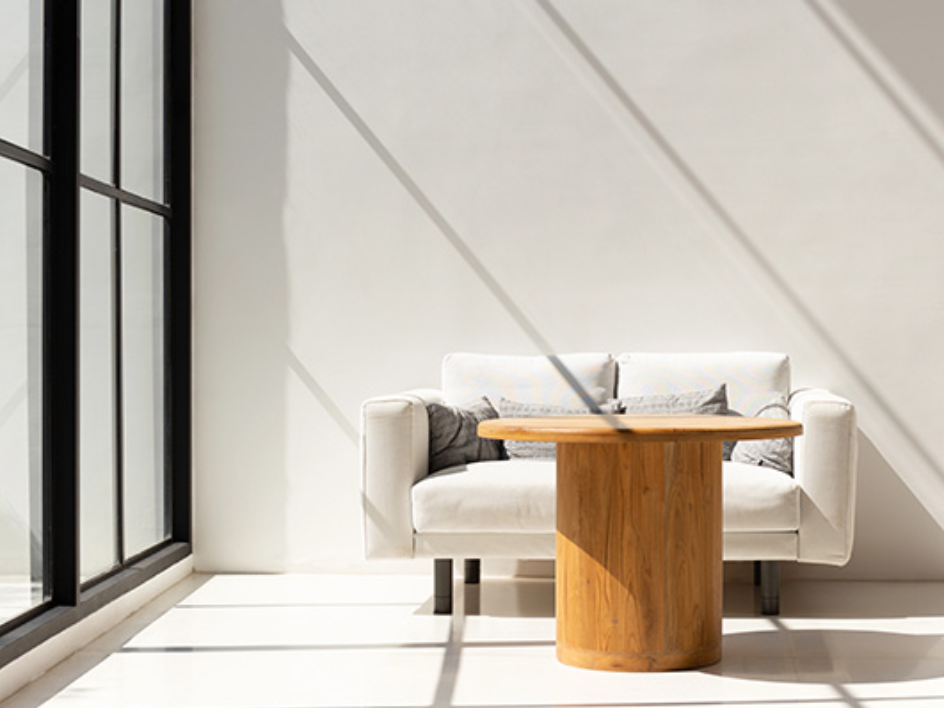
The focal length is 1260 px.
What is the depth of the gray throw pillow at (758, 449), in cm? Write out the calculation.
Edges: (784, 398), (784, 474)
True span ≈ 26.0 cm
Span in pixels = 474 - 398 = 76 px
Depth = focal length · true span / span in pixels = 1260 · 26.0 / 76 = 431.1 cm
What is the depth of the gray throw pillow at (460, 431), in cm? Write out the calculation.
Edges: (428, 447), (504, 448)
True span ≈ 26.4 cm
Span in pixels = √((504 - 428)² + (448 - 447)²) = 76 px
Depth = focal length · true span / span in pixels = 1260 · 26.4 / 76 = 437.7 cm
